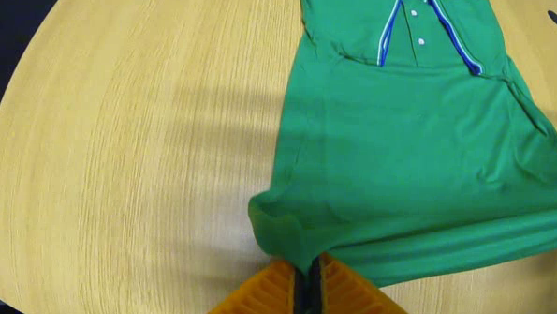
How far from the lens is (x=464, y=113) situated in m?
0.300

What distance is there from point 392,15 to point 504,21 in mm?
239

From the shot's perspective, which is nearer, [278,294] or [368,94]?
[278,294]

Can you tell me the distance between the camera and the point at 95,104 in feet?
0.995

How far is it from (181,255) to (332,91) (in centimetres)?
24.3

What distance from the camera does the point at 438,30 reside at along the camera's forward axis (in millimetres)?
336

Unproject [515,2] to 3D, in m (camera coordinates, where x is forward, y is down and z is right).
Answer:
(0.372, -0.342, 0.458)

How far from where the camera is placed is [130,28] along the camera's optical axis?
1.107 ft

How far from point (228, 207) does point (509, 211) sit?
0.296 metres

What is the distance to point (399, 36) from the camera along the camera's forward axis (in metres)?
0.333

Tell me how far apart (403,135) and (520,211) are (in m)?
0.171

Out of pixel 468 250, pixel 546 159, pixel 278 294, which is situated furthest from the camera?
pixel 546 159

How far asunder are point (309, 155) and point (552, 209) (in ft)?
0.975

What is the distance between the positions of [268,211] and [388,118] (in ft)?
0.542

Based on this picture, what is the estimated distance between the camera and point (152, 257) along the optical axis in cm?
25.6

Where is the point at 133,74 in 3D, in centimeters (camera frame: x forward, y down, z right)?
(31.6, -10.7, -17.6)

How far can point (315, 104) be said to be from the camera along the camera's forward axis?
30.4cm

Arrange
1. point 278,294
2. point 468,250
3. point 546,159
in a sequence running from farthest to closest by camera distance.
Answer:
point 546,159 → point 468,250 → point 278,294

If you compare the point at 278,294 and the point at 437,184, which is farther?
the point at 437,184

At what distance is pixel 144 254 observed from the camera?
256mm

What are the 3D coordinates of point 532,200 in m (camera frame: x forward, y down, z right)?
(0.251, 0.064, 0.289)

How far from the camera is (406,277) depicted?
22.5cm

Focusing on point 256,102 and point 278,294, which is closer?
point 278,294
